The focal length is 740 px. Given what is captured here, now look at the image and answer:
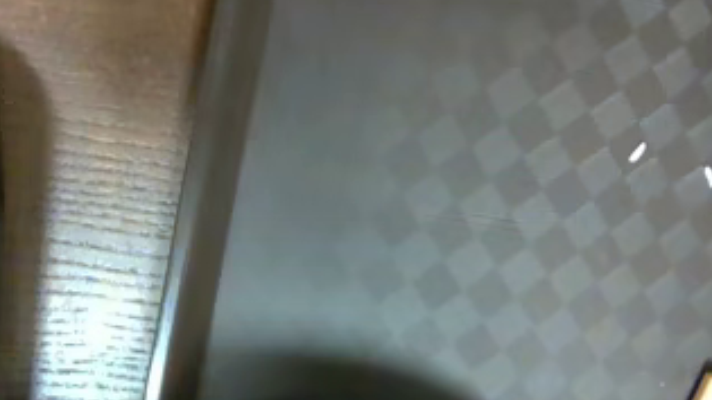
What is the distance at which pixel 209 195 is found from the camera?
0.680ft

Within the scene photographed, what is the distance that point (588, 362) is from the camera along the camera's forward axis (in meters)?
0.242

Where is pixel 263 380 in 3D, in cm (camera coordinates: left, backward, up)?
(2.8, -22.2, -5.4)

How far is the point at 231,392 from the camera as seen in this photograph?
22.1 cm

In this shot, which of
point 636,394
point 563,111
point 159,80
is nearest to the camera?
point 159,80

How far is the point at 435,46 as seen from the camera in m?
0.212

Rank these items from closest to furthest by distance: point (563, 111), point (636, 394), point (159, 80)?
point (159, 80) → point (563, 111) → point (636, 394)

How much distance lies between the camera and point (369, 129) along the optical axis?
0.701 feet

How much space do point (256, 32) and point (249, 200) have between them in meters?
0.047

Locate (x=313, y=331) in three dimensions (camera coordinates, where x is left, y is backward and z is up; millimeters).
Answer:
(13, -222, -39)

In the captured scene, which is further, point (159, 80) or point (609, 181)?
point (609, 181)

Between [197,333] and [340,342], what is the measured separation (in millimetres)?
42

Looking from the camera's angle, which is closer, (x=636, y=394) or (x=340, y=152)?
(x=340, y=152)

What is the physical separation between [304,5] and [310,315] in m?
0.090

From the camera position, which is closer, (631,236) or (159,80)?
(159,80)

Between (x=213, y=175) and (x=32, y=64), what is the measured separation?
5.5 cm

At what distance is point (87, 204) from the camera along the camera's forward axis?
20.6 cm

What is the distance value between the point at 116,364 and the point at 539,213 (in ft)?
0.442

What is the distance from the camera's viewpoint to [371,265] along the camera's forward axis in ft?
0.728

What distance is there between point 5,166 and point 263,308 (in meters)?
0.081

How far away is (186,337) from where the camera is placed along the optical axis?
8.44 inches

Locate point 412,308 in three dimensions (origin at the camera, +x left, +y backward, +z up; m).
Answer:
(-0.018, -0.227, -0.033)

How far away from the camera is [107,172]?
0.205 meters
